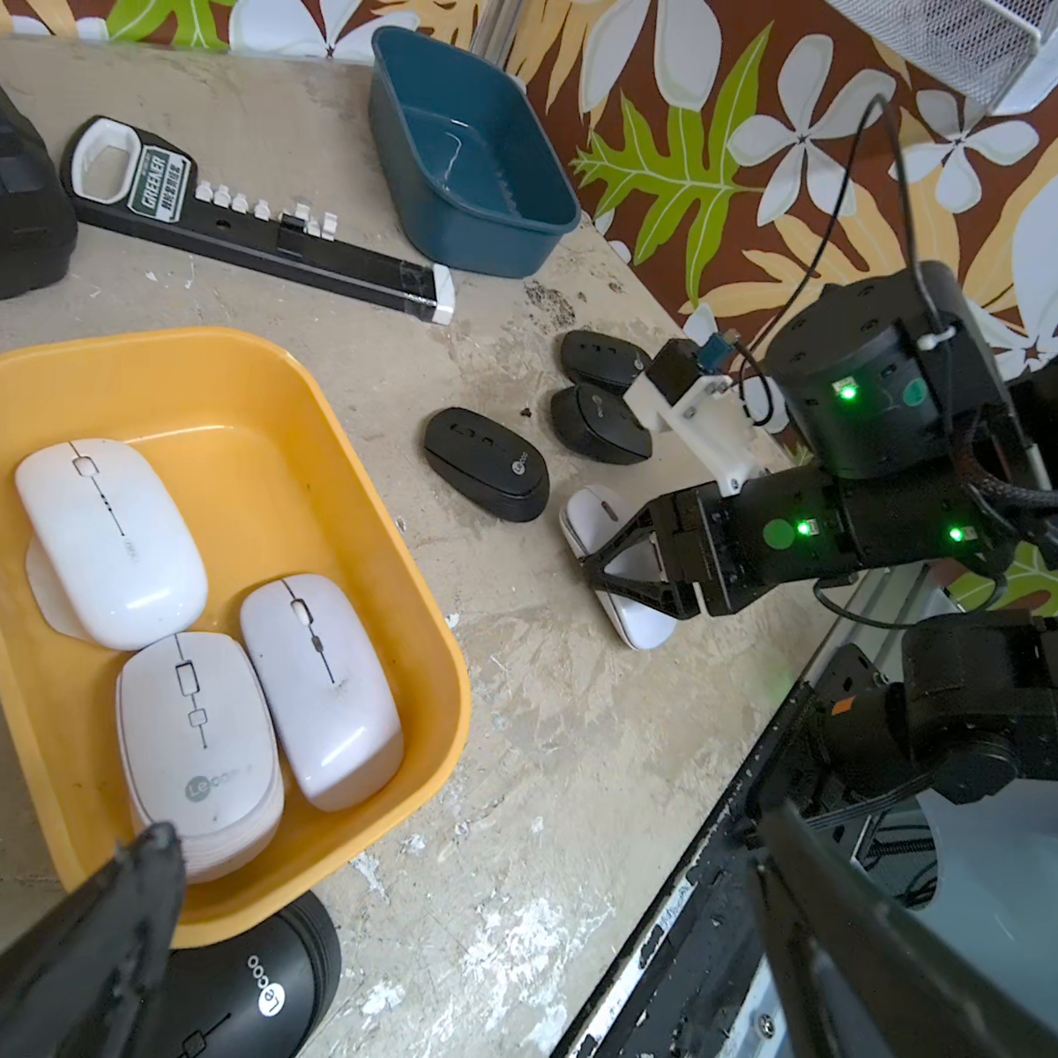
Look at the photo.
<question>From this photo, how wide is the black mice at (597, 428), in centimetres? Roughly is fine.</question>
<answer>The black mice at (597, 428): about 6 cm.</answer>
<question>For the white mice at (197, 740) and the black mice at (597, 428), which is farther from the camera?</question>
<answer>The black mice is further away.</answer>
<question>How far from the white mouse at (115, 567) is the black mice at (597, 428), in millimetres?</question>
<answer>I get 334 mm.</answer>
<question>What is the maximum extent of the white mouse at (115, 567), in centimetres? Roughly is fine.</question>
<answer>It's 11 cm long.</answer>
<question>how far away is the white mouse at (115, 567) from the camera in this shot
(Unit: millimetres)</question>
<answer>268 mm, roughly.</answer>
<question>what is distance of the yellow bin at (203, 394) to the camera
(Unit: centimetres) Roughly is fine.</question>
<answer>The yellow bin at (203, 394) sits about 34 cm away.</answer>
